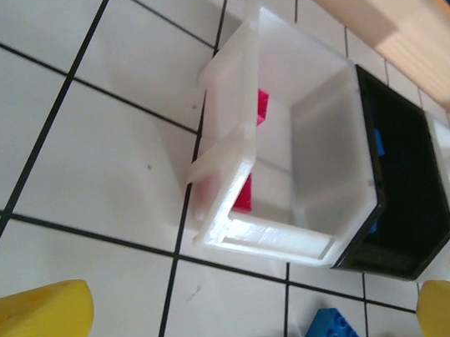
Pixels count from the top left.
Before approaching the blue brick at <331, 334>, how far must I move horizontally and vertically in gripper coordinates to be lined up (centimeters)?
It's 6.1 cm to the right and 14.8 cm down in the gripper's frame.
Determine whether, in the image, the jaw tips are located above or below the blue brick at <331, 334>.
In the image, the jaw tips are above the blue brick at <331, 334>.
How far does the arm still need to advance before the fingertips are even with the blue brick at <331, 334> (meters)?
Close to 0.102 m.
